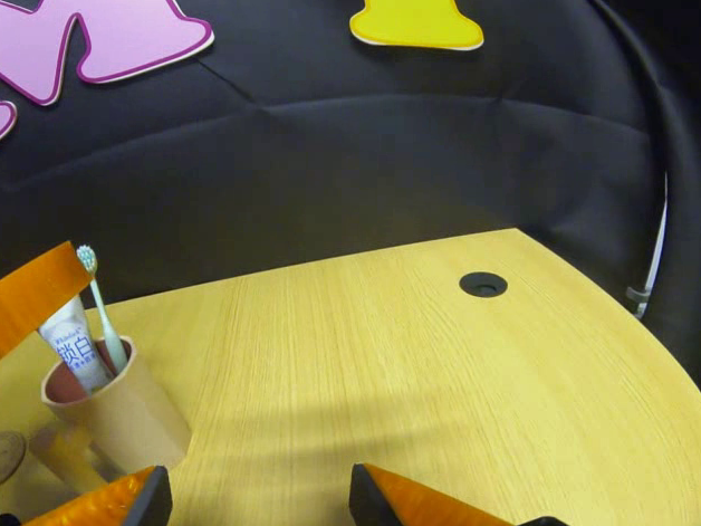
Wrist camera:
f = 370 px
> Estimate how far from the lens the spot at pixel <208, 328> is. Use millimetres.
355 millimeters
> what is distance between the spot at pixel <208, 328> and the brightly lit tabletop seen at <386, 371>
Use millimetres.
205 millimeters
> How far is the brightly lit tabletop seen at <386, 371> from where the picture was taken (millimetres)?
260 millimeters
